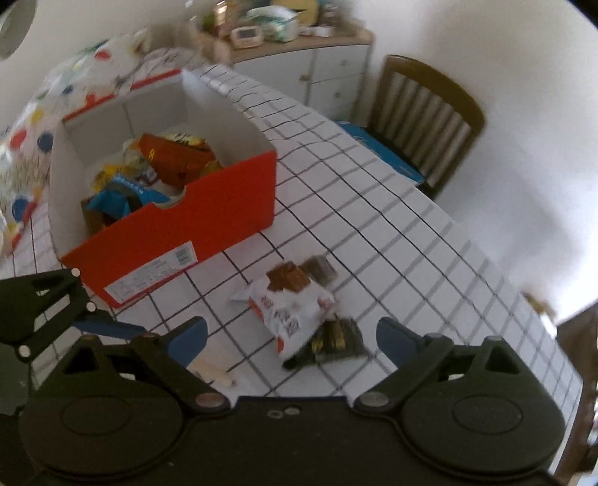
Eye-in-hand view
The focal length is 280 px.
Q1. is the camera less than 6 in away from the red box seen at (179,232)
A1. no

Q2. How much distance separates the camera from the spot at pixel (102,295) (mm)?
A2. 214 mm

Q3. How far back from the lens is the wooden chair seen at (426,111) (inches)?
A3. 30.7 in

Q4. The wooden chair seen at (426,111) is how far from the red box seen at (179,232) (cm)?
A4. 91.1 cm

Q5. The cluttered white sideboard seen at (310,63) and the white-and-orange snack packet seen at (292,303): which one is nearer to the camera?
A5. the white-and-orange snack packet

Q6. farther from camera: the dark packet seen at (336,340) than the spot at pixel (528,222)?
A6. no

